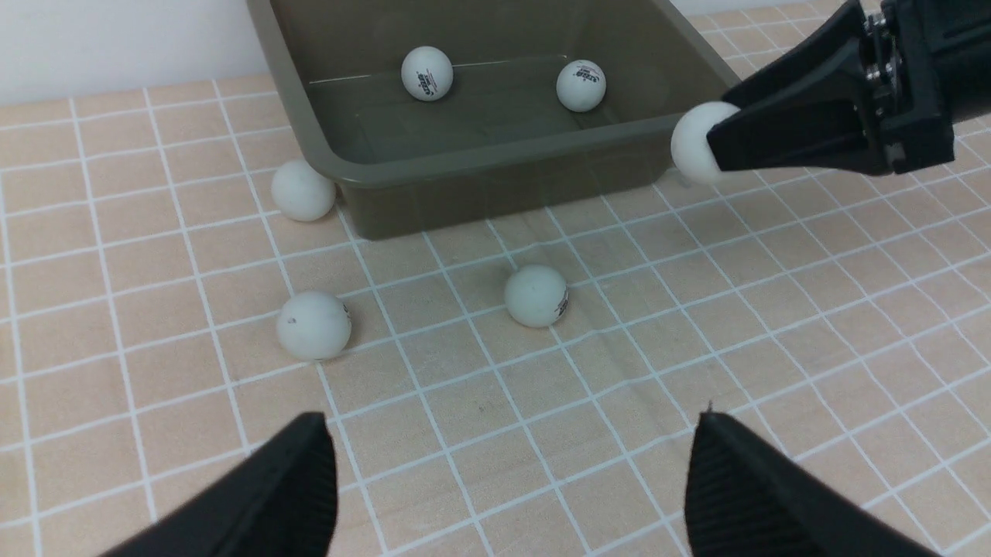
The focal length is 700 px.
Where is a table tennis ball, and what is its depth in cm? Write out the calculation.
Location: (691, 141)
Endpoints: (691, 179), (711, 101)
Size in the image = √((711 - 691)² + (179 - 101)²) = 81 px
Actual size ≈ 3.8 cm
Depth = focal length × actual size / size in the image = 700 × 3.8 / 81 = 32.8 cm
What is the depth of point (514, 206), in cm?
48.7
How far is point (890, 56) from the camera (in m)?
0.283
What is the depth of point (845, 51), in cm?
28.3
